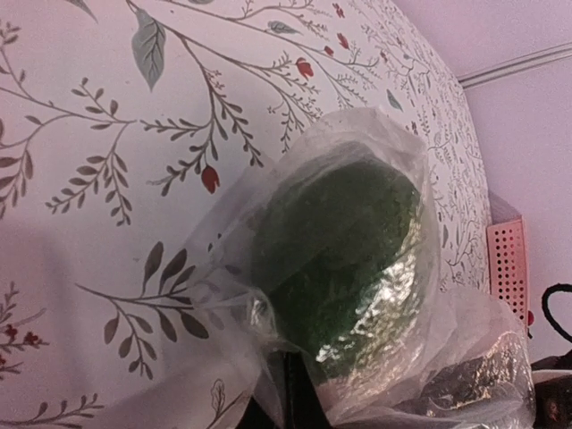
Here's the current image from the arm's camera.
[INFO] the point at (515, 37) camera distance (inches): 18.1
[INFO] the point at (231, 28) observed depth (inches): 5.4
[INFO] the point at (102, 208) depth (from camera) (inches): 3.4
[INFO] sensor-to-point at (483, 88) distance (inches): 25.9
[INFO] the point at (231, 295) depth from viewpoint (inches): 4.2
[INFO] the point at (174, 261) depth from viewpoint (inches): 4.0
